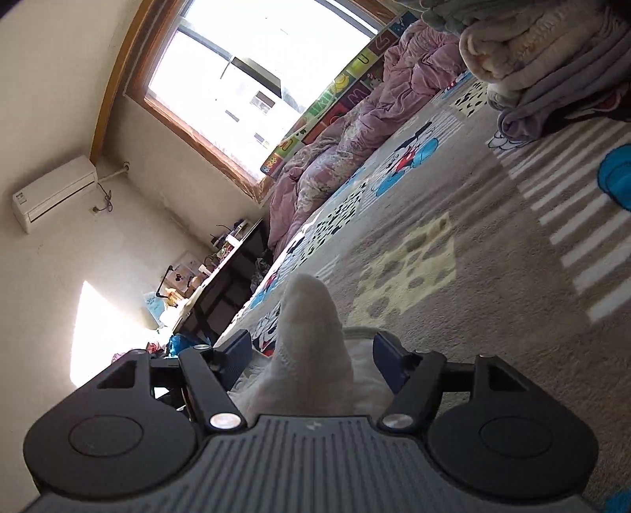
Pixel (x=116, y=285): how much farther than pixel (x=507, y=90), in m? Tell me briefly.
Around 1.57 metres, I think.
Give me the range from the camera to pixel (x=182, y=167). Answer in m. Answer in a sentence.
The depth is 2.04 metres.
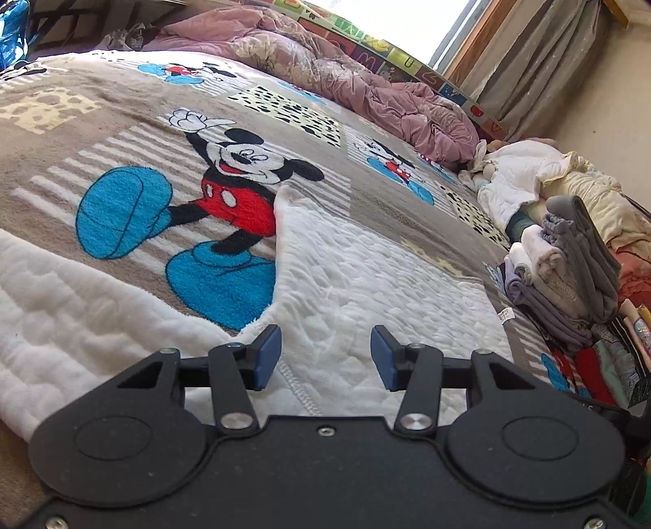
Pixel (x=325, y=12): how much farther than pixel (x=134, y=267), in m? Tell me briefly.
Around 1.01 metres, I think.
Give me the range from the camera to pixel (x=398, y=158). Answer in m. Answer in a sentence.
The depth is 0.85 metres.
